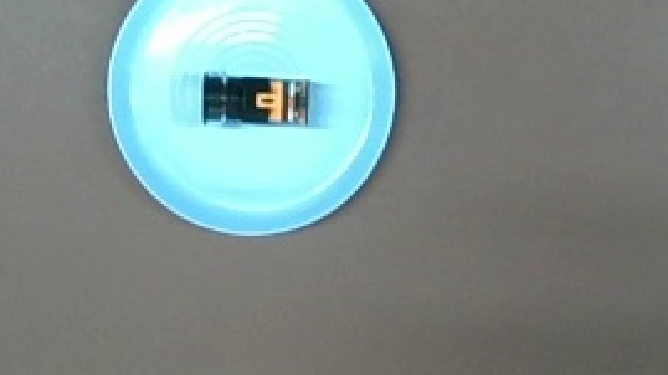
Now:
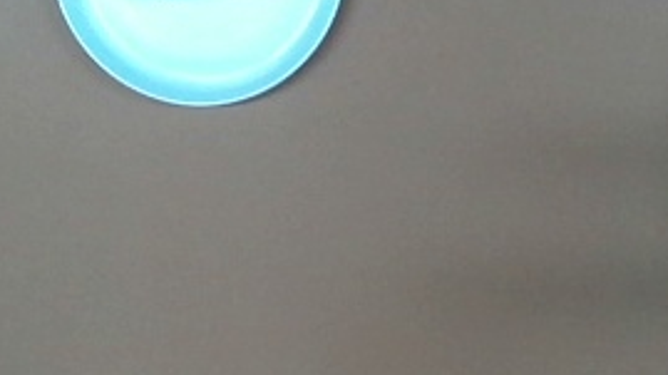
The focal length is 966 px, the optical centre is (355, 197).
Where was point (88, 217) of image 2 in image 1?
[117, 331]
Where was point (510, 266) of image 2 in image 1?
out of view
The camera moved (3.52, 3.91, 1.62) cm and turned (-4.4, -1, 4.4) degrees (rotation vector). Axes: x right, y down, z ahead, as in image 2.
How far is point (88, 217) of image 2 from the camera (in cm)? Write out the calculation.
Same point in image 1: (117, 331)
Lens distortion: small
Without the rotation = (117, 331) rotated by (4.4, 1, -4.4) degrees = (145, 273)
Disparity in x = 145 − 88 = 57 px
Pixels from centre = 145 − 355 = -210 px
Depth = (focal length × move right − pixels from centre × move ahead) / disparity = (966 × 3.52 − (-210) × 1.62) / 57 = (3400.32 − (-340.2)) / 57 = 3740.52 / 57 = 65.6 cm
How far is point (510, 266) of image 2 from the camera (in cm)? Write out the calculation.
Same point in image 1: out of view, so can't triangulate
Estimated depth ≈ 65.1 cm
